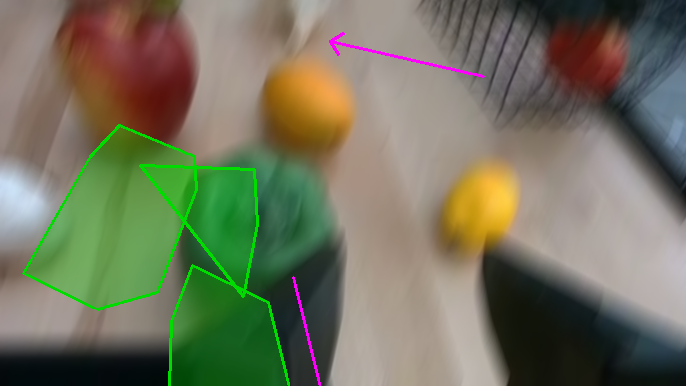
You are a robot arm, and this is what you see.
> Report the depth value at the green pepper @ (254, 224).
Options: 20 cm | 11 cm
20 cm
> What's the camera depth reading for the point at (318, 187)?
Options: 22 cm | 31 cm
22 cm
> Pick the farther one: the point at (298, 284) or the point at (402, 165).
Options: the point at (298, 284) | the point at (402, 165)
the point at (402, 165)
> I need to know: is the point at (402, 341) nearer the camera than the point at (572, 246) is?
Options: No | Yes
Yes
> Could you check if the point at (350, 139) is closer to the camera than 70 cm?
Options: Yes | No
Yes
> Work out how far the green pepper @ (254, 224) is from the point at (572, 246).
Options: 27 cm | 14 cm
27 cm
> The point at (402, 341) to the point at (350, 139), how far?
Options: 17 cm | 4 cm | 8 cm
17 cm
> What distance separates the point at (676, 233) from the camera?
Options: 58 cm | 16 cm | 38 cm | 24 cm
38 cm
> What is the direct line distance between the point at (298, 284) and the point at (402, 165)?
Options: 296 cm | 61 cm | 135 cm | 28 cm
28 cm
